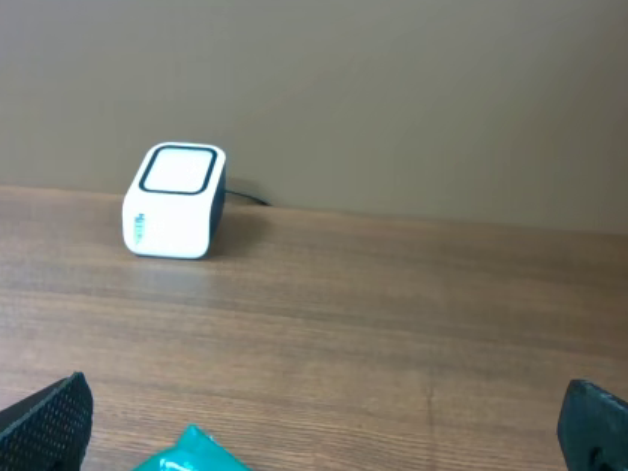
Prompt: How far is the point at x=168, y=85 from where the picture was taken in meters?
Response: 0.588 m.

Prompt: From where this photo was taken, how far away is the point at x=516, y=352 in meters?
Response: 0.401 m.

Prompt: For the log: distance between the point at x=516, y=352 and the point at x=474, y=85 in meters?
Response: 0.315 m.

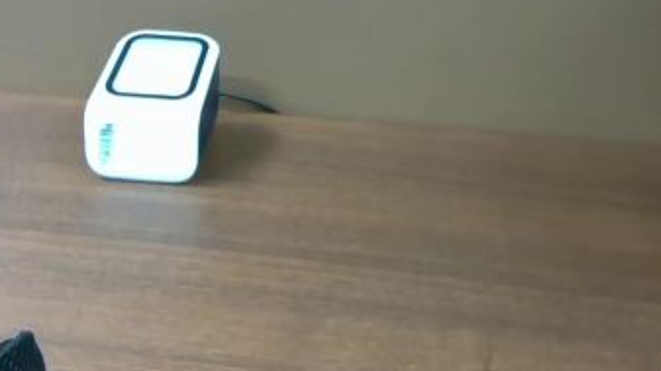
Prompt: How far is the point at x=428, y=279 from where the picture was taken in meters?
Response: 0.420 m.

Prompt: From where this photo was taken, how far away is the point at x=236, y=232 in meters?
Response: 0.458 m.

Prompt: For the log: distance between the point at x=320, y=285 and the point at x=428, y=279 in meters?
Response: 0.071 m.

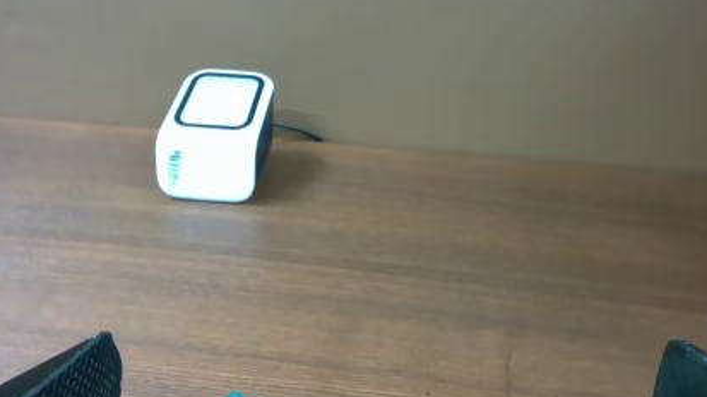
Prompt: How far is the point at x=536, y=122 from where the picture was taken in meters?
Response: 0.606 m.

Prompt: From where this photo was taken, how far away is the point at x=322, y=194 in meters?
Response: 0.537 m.

Prompt: For the log: distance between the point at x=536, y=122 and the point at x=322, y=194 in meters?
Response: 0.257 m.

